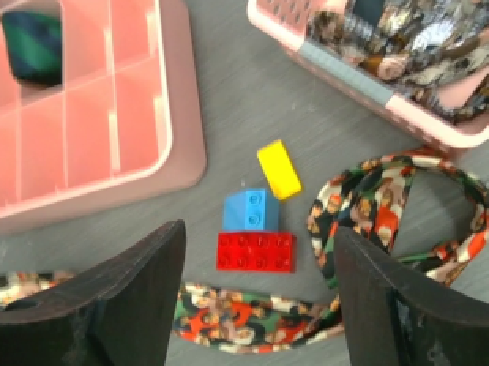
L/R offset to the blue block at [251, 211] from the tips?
0.008 m to the left
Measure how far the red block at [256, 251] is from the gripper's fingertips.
0.182 m
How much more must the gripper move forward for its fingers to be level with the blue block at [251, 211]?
0.110 m
